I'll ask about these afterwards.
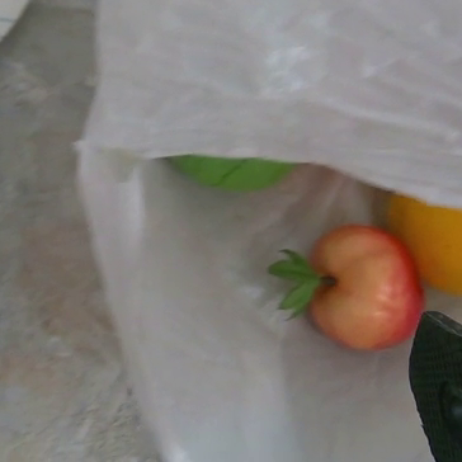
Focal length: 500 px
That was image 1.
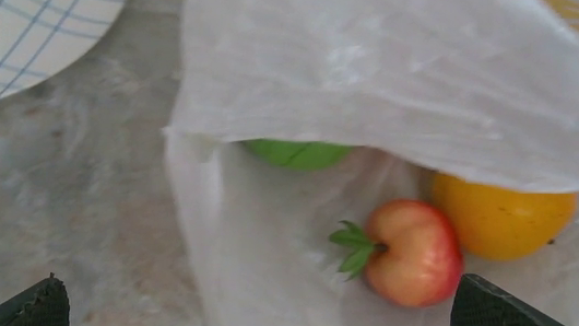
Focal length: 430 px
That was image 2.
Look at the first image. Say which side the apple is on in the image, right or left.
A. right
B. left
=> A. right
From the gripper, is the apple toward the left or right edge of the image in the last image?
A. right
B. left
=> A. right
